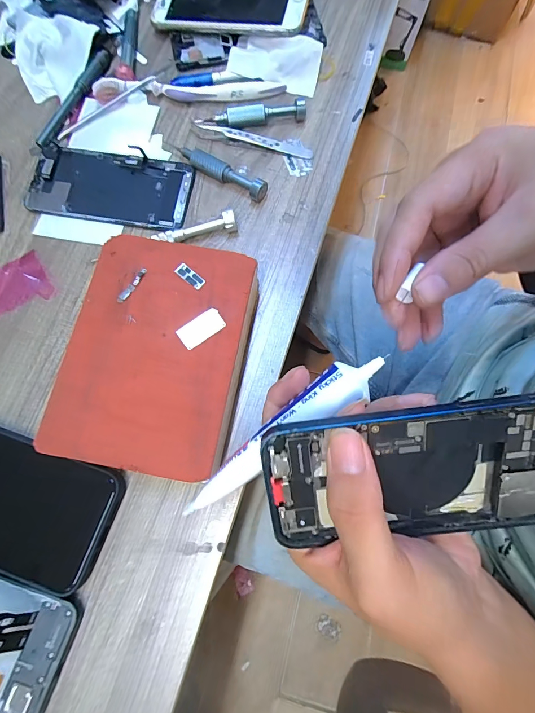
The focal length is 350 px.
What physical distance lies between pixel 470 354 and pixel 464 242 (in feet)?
0.815

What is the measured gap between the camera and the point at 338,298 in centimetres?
48.6

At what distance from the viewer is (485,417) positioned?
0.153m

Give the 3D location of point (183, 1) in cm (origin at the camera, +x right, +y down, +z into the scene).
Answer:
(-13.7, -57.6, 56.8)

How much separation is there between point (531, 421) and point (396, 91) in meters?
1.569

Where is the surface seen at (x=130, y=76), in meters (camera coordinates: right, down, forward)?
(-0.134, -0.272, 0.340)

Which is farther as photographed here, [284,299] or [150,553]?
[284,299]

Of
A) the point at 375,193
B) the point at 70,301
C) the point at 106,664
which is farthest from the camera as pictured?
the point at 375,193

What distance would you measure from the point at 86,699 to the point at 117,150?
16.54 inches

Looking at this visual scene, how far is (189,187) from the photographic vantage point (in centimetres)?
31.5

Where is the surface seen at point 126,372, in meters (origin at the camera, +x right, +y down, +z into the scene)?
(-0.093, 0.010, 0.230)

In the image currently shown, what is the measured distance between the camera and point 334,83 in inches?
13.68

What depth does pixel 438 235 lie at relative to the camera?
208mm

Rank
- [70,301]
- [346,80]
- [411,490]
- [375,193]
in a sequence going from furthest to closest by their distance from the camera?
[375,193], [346,80], [70,301], [411,490]

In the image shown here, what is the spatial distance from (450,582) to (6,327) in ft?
1.123

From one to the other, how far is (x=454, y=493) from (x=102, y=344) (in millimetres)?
225

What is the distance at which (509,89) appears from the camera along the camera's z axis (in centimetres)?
128.5

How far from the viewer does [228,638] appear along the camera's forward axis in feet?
2.771

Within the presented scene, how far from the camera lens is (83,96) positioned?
13.57 inches

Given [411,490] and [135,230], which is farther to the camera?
[135,230]

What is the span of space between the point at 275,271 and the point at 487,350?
0.835 ft

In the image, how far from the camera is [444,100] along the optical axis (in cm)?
128.7

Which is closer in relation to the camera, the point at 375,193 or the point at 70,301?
the point at 70,301
